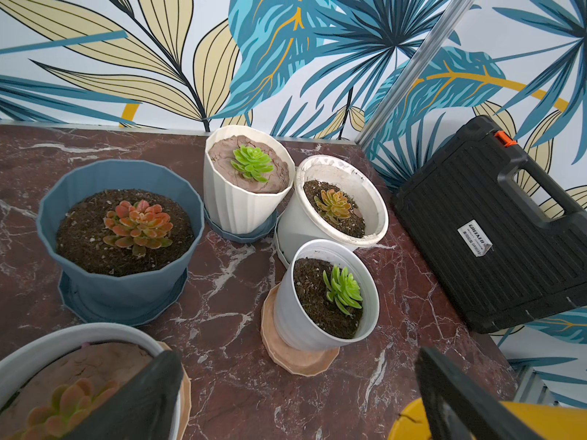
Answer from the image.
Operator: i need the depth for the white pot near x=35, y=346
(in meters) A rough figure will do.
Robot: Approximately 0.17 meters.
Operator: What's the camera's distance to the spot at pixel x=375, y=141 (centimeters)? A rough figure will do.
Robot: About 85 centimeters from the camera.
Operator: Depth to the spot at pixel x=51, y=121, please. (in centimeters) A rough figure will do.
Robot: It's about 42 centimeters away.
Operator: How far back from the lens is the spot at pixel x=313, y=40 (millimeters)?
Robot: 518 millimeters from the camera.
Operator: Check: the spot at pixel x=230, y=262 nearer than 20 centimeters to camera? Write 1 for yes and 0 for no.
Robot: 0
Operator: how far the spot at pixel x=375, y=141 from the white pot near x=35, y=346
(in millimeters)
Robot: Around 881 millimeters, point to point.
